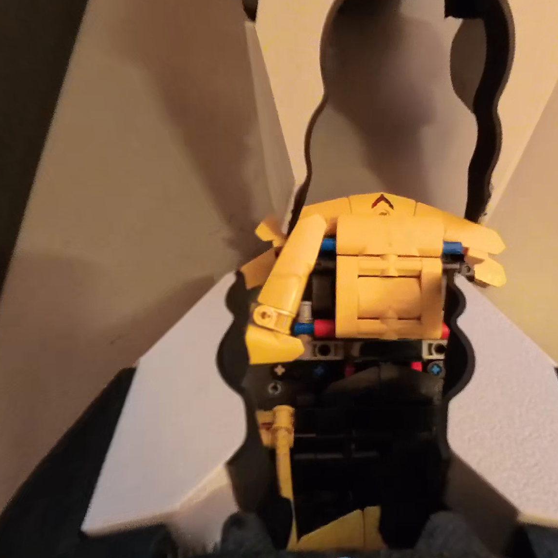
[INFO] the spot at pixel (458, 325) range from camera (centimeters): 9.5
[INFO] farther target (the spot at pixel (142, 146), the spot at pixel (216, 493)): spot at pixel (142, 146)
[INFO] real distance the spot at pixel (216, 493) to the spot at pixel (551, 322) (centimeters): 17.9
